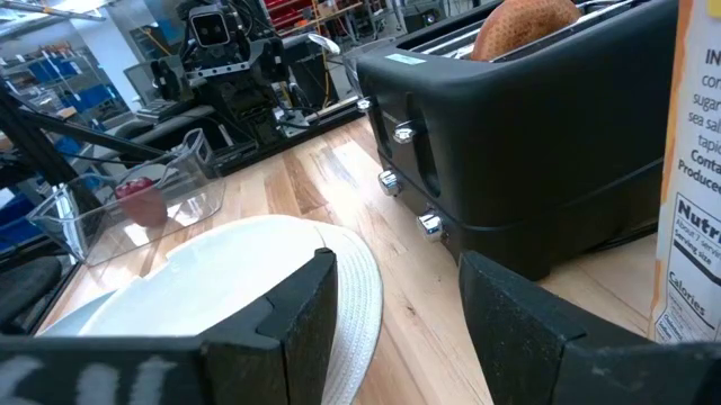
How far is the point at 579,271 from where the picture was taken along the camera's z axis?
0.898ft

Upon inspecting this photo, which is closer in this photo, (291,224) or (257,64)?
(291,224)

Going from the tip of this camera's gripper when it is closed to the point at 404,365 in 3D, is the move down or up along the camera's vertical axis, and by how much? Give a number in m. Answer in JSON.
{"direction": "down", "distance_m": 0.096}

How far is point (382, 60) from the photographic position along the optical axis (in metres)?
0.34

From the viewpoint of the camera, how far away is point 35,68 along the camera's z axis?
11.798ft

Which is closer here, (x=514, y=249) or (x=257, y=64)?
(x=514, y=249)

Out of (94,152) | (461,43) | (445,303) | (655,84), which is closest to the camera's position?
(655,84)

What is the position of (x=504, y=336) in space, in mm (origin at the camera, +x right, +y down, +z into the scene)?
(30, 28, 77)

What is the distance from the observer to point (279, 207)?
1.827ft

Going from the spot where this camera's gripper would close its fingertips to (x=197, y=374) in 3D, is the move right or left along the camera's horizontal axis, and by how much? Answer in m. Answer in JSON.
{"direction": "left", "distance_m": 0.027}

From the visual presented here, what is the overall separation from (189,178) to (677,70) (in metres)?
0.62

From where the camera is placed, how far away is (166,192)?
1.955 ft

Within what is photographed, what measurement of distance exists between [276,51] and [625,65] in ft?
1.57

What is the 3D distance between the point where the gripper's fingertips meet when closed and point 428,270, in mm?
233

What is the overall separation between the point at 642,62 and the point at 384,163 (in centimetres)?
26.5

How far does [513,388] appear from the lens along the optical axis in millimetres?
74

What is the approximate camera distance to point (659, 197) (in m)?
0.27

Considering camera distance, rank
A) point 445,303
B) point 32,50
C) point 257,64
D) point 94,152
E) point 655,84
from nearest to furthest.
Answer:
point 655,84, point 445,303, point 257,64, point 94,152, point 32,50

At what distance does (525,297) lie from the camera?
7.4 cm

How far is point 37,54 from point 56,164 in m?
4.21

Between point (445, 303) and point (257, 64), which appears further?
point (257, 64)

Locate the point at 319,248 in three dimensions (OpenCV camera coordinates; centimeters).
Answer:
(-3.1, 3.1, 26.0)

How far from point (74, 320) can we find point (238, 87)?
0.40m

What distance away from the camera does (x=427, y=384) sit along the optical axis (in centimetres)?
24.1

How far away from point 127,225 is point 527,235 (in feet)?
2.00

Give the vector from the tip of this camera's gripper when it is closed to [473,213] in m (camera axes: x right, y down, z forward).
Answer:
(0.067, -0.012, 0.147)

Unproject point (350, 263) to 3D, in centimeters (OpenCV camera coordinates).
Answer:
(-1.2, 6.1, 37.5)
